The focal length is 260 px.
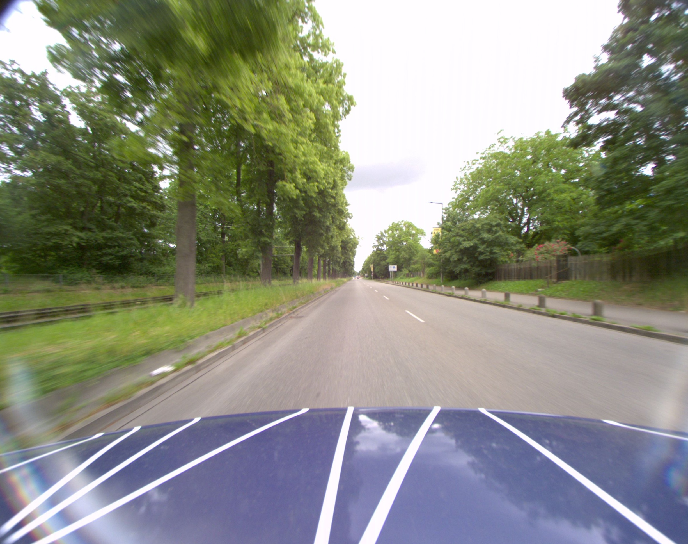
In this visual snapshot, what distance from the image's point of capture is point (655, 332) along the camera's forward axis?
252 inches

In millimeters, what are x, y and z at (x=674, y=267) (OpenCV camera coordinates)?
(14046, -174, 10404)

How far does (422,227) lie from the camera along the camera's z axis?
77.9m

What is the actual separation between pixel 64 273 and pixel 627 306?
3166 centimetres

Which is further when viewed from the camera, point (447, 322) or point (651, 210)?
point (651, 210)

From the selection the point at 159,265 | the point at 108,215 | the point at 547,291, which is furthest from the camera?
the point at 159,265

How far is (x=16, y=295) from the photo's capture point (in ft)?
47.3

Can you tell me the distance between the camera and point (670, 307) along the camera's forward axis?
8911 mm

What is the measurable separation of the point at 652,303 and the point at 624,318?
269cm

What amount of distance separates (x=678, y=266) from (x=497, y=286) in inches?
429

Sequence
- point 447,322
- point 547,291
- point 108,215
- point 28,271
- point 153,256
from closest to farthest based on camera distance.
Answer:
point 447,322, point 547,291, point 28,271, point 108,215, point 153,256

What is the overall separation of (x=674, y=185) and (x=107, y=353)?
15.3 meters

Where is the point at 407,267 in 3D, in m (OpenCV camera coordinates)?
(18.20, -1.29, 71.84)

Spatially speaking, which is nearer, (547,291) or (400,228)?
(547,291)

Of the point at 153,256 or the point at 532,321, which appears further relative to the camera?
the point at 153,256

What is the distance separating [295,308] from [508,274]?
18.8m

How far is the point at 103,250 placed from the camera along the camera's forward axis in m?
20.2

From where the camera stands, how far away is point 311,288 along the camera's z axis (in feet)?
66.7

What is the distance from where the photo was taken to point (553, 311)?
10349 mm

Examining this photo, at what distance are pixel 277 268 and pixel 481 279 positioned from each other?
50.0 m

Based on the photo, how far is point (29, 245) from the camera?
16392 millimetres

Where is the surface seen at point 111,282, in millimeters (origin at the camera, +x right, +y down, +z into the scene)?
(-18255, 880, 20702)

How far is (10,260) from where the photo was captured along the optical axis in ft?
56.2
